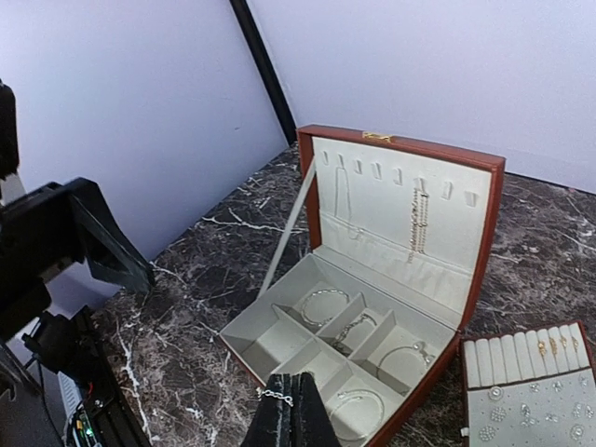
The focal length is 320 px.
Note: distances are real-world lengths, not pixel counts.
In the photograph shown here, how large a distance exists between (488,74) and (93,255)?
1.967ft

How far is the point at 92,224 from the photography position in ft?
0.511

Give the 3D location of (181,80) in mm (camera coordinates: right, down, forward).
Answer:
(-253, -335, 666)

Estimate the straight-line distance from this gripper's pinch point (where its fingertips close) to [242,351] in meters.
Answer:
0.351

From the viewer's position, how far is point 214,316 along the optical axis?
0.487 m

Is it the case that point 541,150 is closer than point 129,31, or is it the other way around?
point 541,150

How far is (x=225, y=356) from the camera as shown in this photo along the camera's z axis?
0.420 m

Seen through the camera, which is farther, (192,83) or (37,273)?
(192,83)

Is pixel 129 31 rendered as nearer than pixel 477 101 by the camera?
No

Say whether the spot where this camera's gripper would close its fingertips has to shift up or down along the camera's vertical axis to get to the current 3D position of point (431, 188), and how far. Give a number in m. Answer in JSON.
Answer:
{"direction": "up", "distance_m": 0.084}

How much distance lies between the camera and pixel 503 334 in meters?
0.285

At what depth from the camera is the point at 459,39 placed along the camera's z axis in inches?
16.89

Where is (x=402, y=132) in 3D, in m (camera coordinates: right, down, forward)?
(0.249, -0.201, 0.654)

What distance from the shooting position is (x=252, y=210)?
68.2cm

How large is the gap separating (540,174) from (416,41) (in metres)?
0.341

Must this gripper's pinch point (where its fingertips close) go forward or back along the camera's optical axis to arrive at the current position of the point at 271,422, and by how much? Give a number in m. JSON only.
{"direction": "back", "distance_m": 0.028}

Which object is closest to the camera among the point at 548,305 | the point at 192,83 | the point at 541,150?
the point at 548,305

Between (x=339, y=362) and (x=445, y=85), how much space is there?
507mm

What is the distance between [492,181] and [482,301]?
0.210 meters

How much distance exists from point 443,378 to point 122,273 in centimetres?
33.0

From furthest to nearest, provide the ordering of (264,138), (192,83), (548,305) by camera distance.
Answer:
(264,138) > (192,83) > (548,305)

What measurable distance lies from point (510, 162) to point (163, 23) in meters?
0.792

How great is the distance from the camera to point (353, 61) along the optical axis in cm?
61.9

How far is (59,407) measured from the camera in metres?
0.413

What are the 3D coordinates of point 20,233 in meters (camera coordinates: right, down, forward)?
(-0.149, 0.005, 0.133)

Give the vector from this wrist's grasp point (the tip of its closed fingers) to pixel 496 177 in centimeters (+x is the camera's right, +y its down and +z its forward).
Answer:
(15.6, -8.7, 11.1)

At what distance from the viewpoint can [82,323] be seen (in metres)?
0.581
